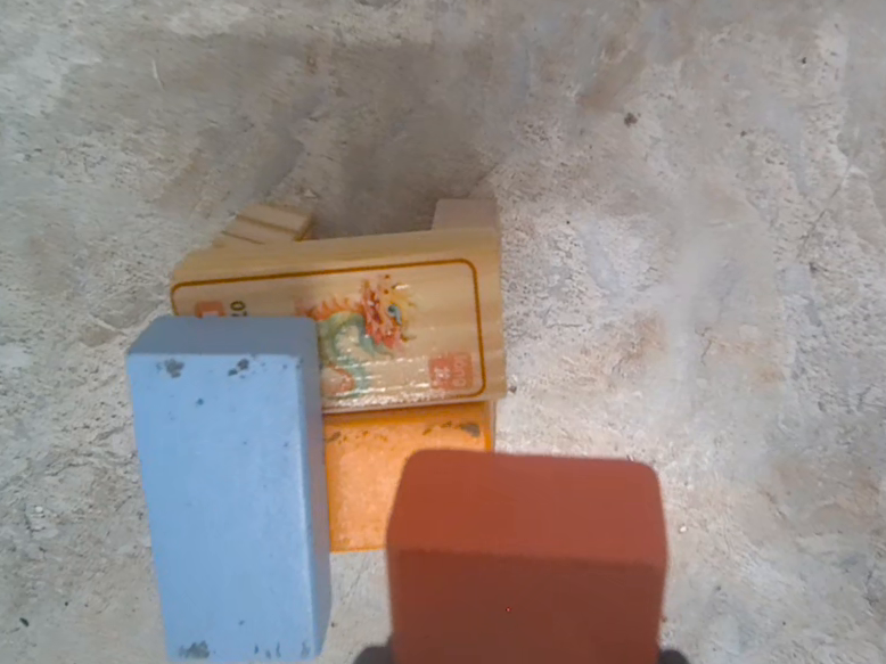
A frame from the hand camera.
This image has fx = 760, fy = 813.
1. With depth measured from the camera, does `depth(the printed tan block at pixel (394, 322)) > depth(the red-orange block at pixel (525, 584))` hold?
(A) yes (B) no
(A)
2. If the image were rotated 90 degrees clockwise, would the blue block at pixel (235, 488) be above or below the red-orange block at pixel (525, 584)?
(A) below (B) above
(B)
3. Which is horizontally closer to the image's left edge, the printed tan block at pixel (394, 322) or the blue block at pixel (235, 488)?
(A) the printed tan block (B) the blue block
(B)
4. Using the usual image convention with the origin at the top-left corner, which has a smaller row index: the printed tan block at pixel (394, 322) or the blue block at pixel (235, 488)?
(A) the blue block (B) the printed tan block
(B)
5. A robot reported the printed tan block at pixel (394, 322) as the more distant object compared with the red-orange block at pixel (525, 584). Was that report accurate?
(A) yes (B) no
(A)
